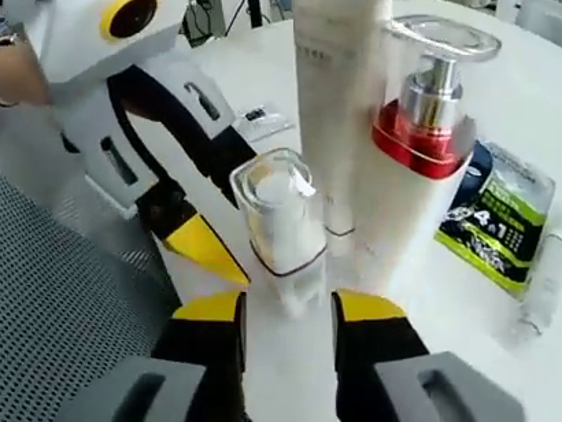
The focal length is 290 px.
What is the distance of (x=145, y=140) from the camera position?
33.3 centimetres

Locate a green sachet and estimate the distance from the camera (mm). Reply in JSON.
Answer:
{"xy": [496, 219], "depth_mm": 199}

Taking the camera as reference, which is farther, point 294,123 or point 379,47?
point 294,123

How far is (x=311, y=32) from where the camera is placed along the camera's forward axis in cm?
10.6

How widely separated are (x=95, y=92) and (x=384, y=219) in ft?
0.493

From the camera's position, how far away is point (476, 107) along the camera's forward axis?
0.996 ft

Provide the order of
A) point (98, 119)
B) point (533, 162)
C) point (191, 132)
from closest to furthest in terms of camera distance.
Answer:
point (98, 119), point (191, 132), point (533, 162)

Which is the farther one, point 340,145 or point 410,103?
point 340,145

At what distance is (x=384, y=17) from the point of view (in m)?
0.077

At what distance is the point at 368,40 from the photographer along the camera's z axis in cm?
8.6

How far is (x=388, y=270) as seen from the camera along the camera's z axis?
0.154 meters

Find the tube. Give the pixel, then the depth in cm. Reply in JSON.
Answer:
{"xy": [337, 41], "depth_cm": 9.7}

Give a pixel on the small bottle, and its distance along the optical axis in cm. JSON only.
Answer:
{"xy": [280, 217], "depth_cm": 10.3}

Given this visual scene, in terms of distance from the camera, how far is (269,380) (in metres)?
0.160

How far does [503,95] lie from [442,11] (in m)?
0.556

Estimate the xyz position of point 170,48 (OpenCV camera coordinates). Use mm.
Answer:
(-61, -85, 130)

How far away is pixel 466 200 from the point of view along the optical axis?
0.217 metres

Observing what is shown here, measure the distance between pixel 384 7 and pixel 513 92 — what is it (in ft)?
1.409

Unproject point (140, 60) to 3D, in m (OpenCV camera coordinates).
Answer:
(-0.073, -0.073, 0.120)

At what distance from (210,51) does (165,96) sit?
0.464 metres

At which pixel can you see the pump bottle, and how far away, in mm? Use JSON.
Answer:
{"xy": [424, 130], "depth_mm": 89}
